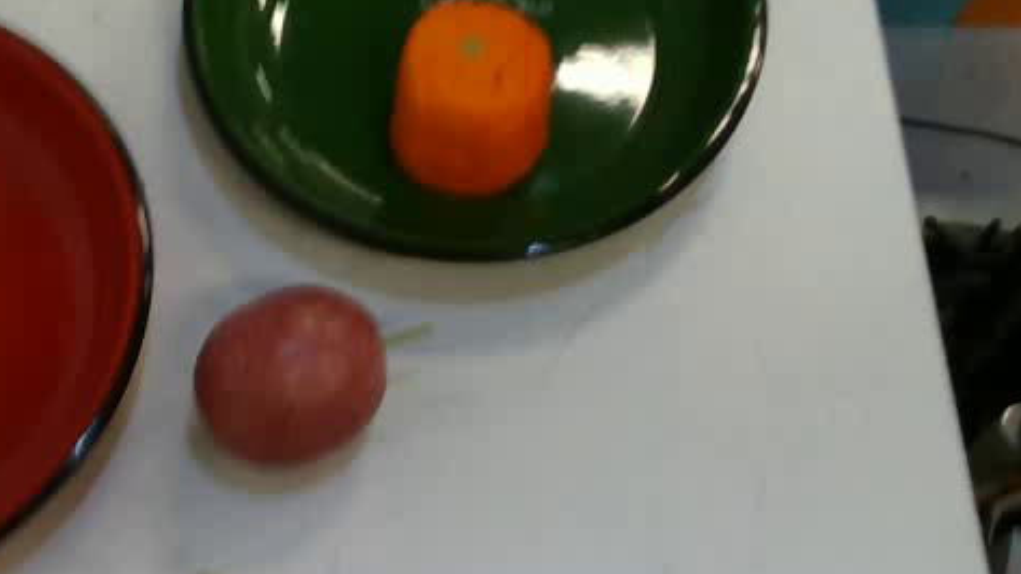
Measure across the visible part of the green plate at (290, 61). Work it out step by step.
Actual span ≈ 21.3 cm
Edge pixels: (195, 85), (756, 85)
Span in pixels = 756 − 195 = 561 px
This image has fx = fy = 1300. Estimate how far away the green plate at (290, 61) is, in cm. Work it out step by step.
Depth = focal length × actual span / span in pixels = 1300 × 21.3 / 561 = 49.4 cm
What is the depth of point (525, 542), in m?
0.458
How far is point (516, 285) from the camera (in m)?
0.496
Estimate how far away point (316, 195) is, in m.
0.489
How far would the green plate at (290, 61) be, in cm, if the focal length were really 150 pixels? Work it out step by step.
Depth = focal length × actual span / span in pixels = 150 × 21.3 / 561 = 5.7 cm
